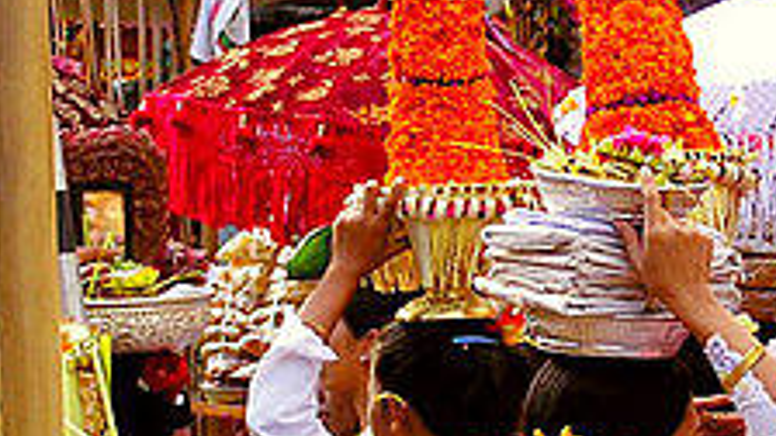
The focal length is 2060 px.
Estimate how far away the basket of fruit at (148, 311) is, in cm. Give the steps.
Edge pixels: (84, 308), (209, 308)
Physical size ≈ 32.7 cm
Size in pixels = 209 - 84 = 125 px
Distance from the camera = focal length * physical size / size in pixels = 2060 * 32.7 / 125 = 538.9 cm
